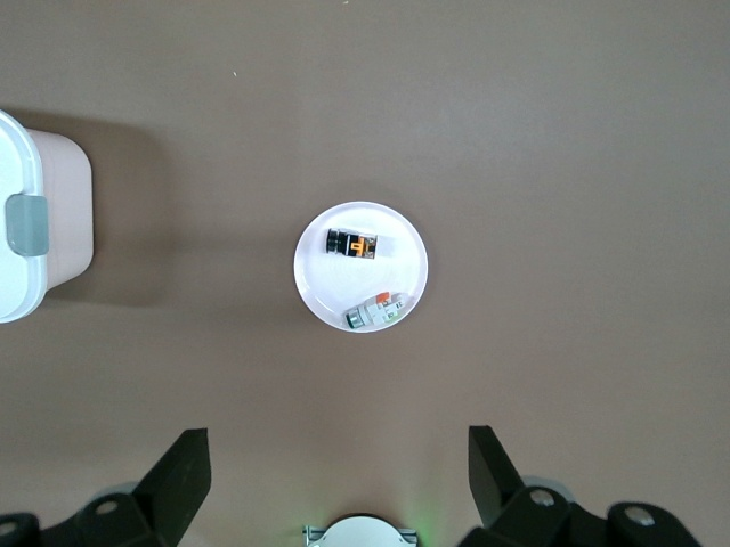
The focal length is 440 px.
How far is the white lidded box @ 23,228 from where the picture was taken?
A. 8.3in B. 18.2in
B
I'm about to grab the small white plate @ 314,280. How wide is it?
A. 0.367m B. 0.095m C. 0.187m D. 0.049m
C
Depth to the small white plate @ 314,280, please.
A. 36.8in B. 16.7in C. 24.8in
C
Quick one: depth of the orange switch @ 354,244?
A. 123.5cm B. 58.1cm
B
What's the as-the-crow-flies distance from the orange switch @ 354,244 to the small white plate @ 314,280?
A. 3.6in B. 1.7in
A
